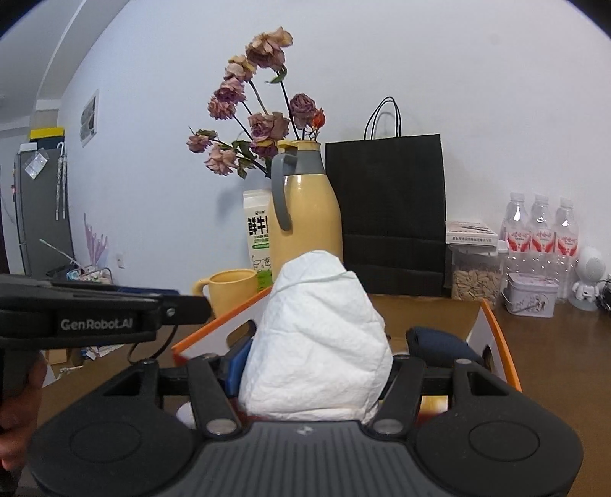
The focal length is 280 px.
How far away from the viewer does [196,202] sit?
0.95 meters

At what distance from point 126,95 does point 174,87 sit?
0.48m

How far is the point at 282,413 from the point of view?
81 millimetres

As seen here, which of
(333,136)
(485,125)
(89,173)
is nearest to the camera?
(485,125)

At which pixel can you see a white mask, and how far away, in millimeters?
[315, 336], 90 millimeters

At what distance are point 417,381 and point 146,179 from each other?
1327mm

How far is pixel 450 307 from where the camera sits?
1.161 ft

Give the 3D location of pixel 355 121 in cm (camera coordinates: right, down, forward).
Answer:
(11.9, -37.2, 60.5)

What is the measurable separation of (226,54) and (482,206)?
0.90m

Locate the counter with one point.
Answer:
(554, 355)

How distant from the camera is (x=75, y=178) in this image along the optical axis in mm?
1606

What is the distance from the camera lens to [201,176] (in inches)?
35.55

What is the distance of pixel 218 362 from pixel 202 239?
0.96 m

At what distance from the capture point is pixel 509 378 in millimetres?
181

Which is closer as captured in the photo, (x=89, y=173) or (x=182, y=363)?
(x=182, y=363)

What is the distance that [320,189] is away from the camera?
47.5 centimetres

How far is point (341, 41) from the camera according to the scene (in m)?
0.54

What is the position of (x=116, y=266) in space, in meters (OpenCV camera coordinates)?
(-1.147, -0.059, 1.448)

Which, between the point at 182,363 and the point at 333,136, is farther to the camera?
the point at 333,136
